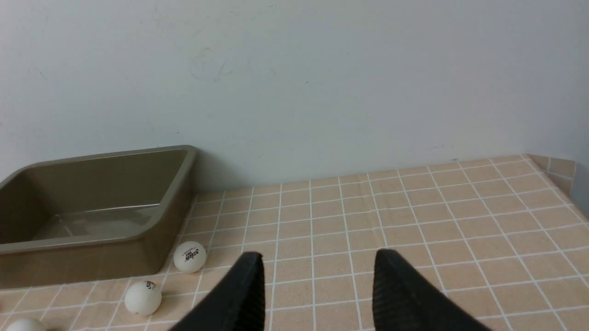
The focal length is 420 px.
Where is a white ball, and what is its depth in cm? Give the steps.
Position in the image: (144, 294)
Edge pixels: (125, 293), (160, 301)
Apparent size = √((160 - 125)² + (301 - 293)²) = 36 px
True size ≈ 4.0 cm
Depth = focal length × true size / apparent size = 420 × 4.0 / 36 = 46.7 cm
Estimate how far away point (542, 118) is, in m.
0.635
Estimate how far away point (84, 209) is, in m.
0.704
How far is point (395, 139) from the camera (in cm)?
65.6
